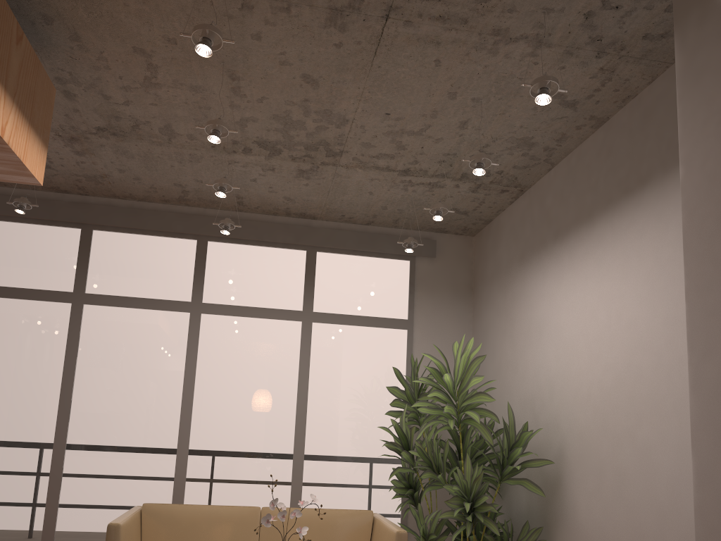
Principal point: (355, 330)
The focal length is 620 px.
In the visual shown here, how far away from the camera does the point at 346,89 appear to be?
3.73m

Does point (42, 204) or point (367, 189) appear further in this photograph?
point (42, 204)

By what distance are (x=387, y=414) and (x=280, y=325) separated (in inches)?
50.8

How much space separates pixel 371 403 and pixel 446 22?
352 cm

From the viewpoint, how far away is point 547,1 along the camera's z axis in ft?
9.53

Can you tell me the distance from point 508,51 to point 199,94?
187 cm

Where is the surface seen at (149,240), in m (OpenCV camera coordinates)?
(-1.89, -0.83, 5.70)

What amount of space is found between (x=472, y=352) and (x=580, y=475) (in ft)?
3.49

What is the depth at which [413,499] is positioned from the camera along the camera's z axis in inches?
202

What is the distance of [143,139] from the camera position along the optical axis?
14.8 ft

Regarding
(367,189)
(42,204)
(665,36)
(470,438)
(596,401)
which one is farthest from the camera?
(42,204)

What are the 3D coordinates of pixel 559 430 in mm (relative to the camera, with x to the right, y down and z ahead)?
(1387, 681, 4239)

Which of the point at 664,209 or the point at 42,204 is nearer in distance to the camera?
the point at 664,209

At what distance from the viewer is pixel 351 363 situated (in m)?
5.84

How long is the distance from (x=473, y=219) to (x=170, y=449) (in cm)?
344

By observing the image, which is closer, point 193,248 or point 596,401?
point 596,401

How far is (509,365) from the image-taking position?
203 inches

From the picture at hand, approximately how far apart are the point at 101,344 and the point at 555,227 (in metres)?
3.93

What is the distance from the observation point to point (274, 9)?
305 centimetres

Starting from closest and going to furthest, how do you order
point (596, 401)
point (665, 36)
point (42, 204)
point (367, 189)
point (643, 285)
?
1. point (665, 36)
2. point (643, 285)
3. point (596, 401)
4. point (367, 189)
5. point (42, 204)

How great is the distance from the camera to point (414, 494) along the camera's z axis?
16.5 feet

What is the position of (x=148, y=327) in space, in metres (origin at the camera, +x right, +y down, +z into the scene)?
(-1.86, -0.03, 5.58)

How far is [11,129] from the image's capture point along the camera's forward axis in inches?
116
